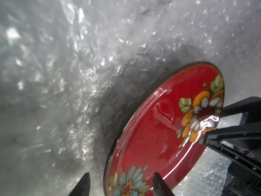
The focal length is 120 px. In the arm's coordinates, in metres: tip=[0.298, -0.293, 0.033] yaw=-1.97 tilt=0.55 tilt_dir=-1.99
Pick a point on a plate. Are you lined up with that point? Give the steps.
Plate: pixel (120, 174)
Spot straight below the gripper: (114, 170)
Offset right in the picture: about 0.007 m
Offset up in the picture: about -0.012 m
Picture right, in the arm's axes = (cos(yaw), sin(yaw)) = (cos(-1.97), sin(-1.97)) = (-0.389, -0.921)
Picture up, in the arm's axes = (-sin(yaw), cos(yaw)) = (0.921, -0.389)
Move = offset right * picture right + offset up * picture up = 0.007 * (-0.389, -0.921) + (-0.012) * (0.921, -0.389) = (-0.014, -0.002) m
New position = tip + move = (0.298, -0.293) + (-0.014, -0.002) = (0.284, -0.295) m
Length of the move = sqrt((-0.014)^2 + (-0.002)^2) = 0.014 m
Lined up (within 0.02 m)? 0.014 < 0.02, so yes
